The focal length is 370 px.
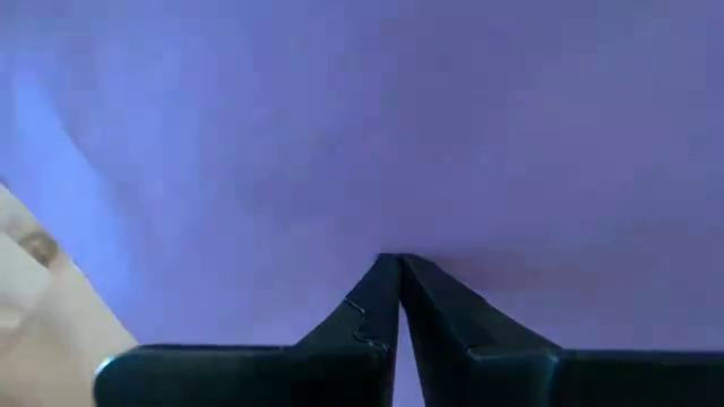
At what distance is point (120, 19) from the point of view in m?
0.092

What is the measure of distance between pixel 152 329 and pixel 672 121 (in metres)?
0.163

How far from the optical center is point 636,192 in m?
0.094

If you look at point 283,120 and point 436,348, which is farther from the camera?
point 283,120

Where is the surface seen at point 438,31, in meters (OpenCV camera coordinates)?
(0.017, -0.041, 0.084)

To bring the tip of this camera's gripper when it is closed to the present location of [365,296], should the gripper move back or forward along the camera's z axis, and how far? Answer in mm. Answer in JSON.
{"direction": "back", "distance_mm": 34}

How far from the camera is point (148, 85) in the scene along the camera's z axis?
96 mm

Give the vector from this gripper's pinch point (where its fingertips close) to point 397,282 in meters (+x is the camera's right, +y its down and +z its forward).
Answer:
(-0.002, -0.001, -0.023)

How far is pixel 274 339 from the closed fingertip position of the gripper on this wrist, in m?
0.046

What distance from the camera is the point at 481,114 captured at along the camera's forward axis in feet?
0.288

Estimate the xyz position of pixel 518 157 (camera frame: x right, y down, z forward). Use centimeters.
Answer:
(3.8, -1.2, 9.0)

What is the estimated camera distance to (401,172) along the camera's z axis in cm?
9.5

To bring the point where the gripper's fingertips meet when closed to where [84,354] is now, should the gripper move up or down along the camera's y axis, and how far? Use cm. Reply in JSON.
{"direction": "down", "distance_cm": 3.9}

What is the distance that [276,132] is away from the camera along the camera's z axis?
0.097 meters

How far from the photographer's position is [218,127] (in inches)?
3.88

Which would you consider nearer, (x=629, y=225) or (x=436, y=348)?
(x=436, y=348)

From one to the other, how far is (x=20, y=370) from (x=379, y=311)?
169 mm

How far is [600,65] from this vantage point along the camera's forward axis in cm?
8.6

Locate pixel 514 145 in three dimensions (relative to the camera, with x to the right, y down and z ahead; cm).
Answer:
(3.6, -1.5, 8.9)

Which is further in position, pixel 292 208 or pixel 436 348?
pixel 292 208

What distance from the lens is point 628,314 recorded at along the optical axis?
105mm

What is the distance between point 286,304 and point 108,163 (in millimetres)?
67

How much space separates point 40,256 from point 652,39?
186 millimetres

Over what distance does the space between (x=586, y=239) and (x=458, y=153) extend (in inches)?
1.74

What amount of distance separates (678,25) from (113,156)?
14.6 centimetres
